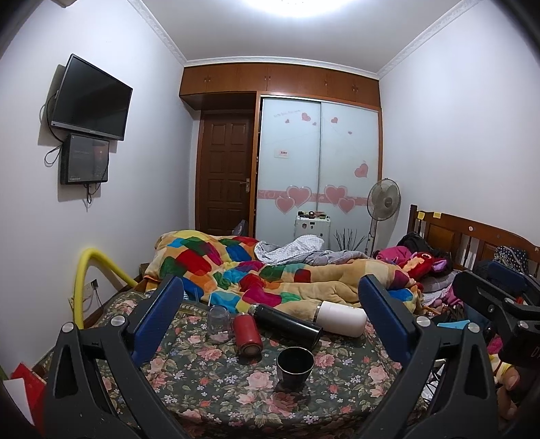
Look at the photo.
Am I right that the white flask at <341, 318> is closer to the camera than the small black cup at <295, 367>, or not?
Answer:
No.
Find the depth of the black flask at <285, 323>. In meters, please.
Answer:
Roughly 0.485m.
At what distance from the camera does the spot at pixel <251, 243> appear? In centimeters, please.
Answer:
Roughly 136.1cm.
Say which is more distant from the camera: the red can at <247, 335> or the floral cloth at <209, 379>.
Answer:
The red can.
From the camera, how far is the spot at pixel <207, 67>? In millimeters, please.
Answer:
Roughly 2090mm.
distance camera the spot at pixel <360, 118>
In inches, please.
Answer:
Roughly 86.9in.
